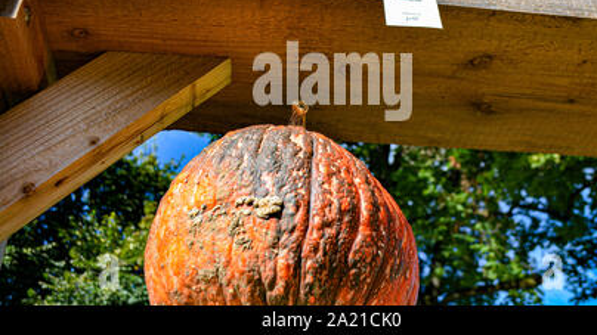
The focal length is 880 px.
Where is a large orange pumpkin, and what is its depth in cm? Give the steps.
Pixel: (278, 226)
Endpoints: (154, 220), (411, 235)
Apparent span = √((411 - 154)² + (235 - 220)²) = 257 px
Physical span ≈ 32.6 cm
Distance = focal length × physical span / apparent span = 880 × 32.6 / 257 = 111.6 cm
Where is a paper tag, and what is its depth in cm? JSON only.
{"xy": [410, 0], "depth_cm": 123.5}
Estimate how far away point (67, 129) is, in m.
1.24
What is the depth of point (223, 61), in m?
1.34
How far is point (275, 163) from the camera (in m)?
1.15
